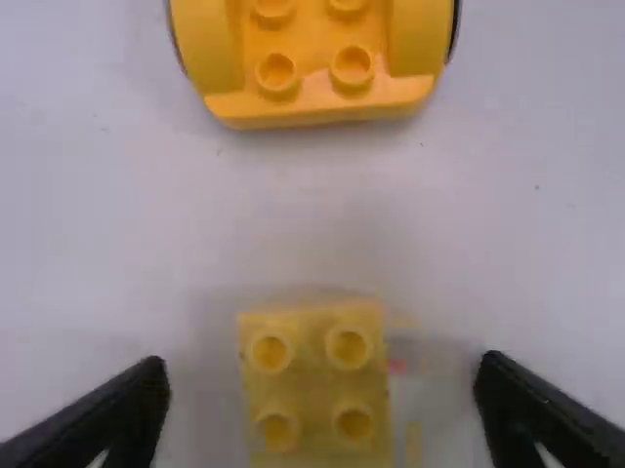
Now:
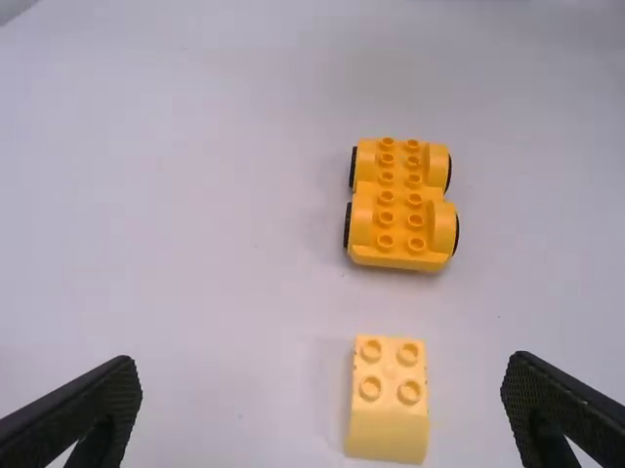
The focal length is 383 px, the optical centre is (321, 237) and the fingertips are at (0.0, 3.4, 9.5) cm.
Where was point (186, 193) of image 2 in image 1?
out of view
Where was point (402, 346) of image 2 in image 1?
[331, 341]
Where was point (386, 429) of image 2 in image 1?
out of view
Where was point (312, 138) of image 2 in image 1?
out of view
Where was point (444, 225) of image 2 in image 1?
[418, 3]
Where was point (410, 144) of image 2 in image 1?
out of view
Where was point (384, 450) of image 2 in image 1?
out of view
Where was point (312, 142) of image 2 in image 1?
out of view
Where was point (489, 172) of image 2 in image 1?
out of view
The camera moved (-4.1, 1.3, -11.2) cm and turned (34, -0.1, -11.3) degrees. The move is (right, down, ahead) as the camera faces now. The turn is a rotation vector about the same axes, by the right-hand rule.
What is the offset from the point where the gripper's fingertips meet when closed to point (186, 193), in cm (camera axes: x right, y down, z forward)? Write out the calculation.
Same point in image 1: out of view, so can't triangulate
Depth ≈ 25.2 cm
Right of the camera = (x - centre x) * depth / focal length = (186 - 321) * 25.2 / 383 = -8.9 cm
Down from the camera = (y - centre y) * depth / focal length = (193 - 237) * 25.2 / 383 = -2.9 cm
Offset = (right, down, depth) - fingertips = (-8.9, -2.9, 25.2) - (0.0, 3.4, 9.5) = (-8.9, -6.3, 15.7) cm
Between the fingers? no
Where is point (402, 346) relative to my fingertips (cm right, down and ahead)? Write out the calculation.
Same point in image 1: (331, 341)
Lens distortion: small
Corrected for the turn = (331, 341) rotated by (-34, 0.1, 11.3) degrees = (276, 678)
Parallax in y = 678 - 346 = 332 px
Pixels from centre = 678 - 237 = 441 px
Depth = (focal length * move down - pixels from centre * move ahead) / parallax = (383 * 1.3 - 441 * (-11.2)) / 332 = (497.9 - (-4939.2)) / 332 = 5437.1 / 332 = 16.4 cm
Right of the camera = (x - centre x) * depth / focal length = (402 - 321) * 16.4 / 383 = 3.5 cm
Down from the camera = (y - centre y) * depth / focal length = (346 - 237) * 16.4 / 383 = 4.7 cm
Offset = (right, down, depth) - fingertips = (3.5, 4.7, 16.4) - (0.0, 3.4, 9.5) = (3.5, 1.3, 6.9) cm
Between the fingers? no
